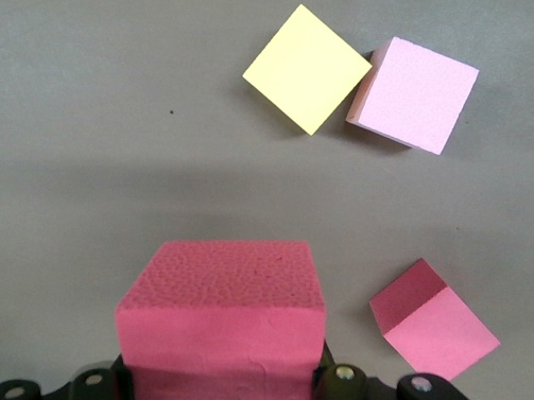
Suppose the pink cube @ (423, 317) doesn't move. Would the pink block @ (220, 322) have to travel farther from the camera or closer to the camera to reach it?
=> farther
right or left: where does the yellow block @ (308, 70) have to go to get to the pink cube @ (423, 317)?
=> right
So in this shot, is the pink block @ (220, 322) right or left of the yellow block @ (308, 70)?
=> left
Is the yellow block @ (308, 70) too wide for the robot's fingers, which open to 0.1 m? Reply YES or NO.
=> NO
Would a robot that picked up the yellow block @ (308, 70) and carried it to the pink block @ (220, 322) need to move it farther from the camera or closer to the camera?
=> closer
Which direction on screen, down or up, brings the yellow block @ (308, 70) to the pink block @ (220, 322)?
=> down
